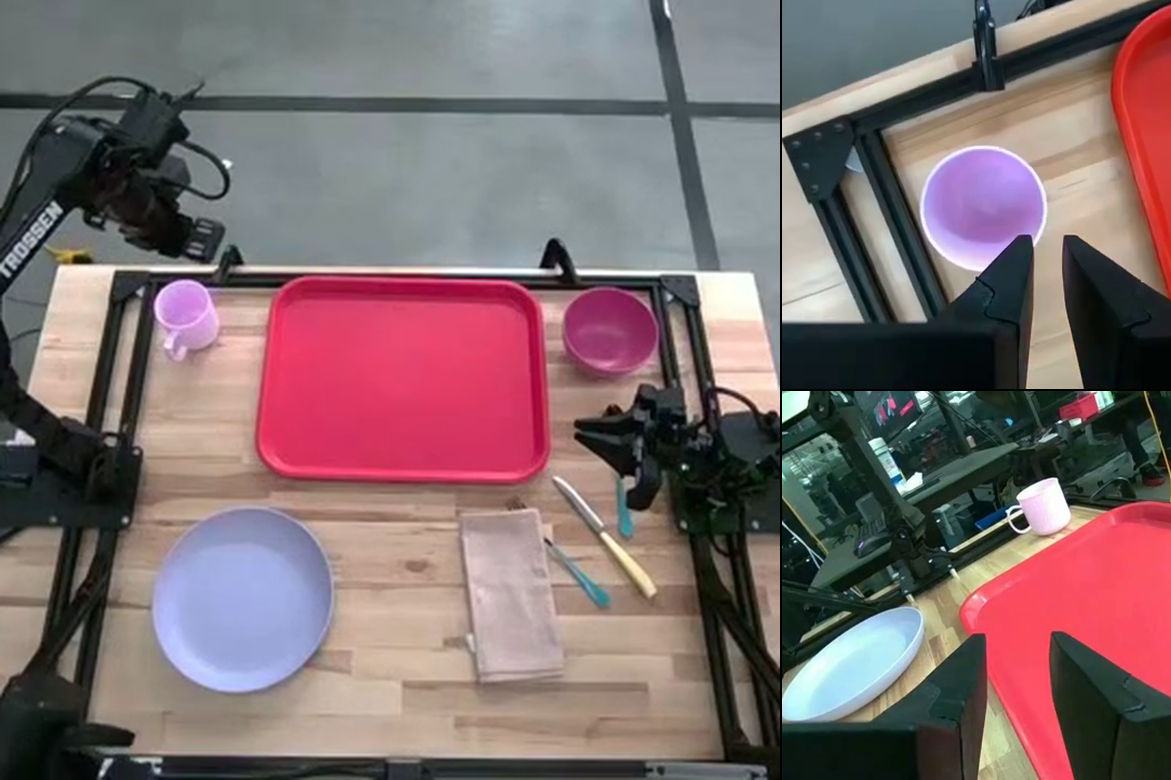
Query: Is the cup at 984,206 inside 11 centimeters of the manipulator's finger tips?
Result: No.
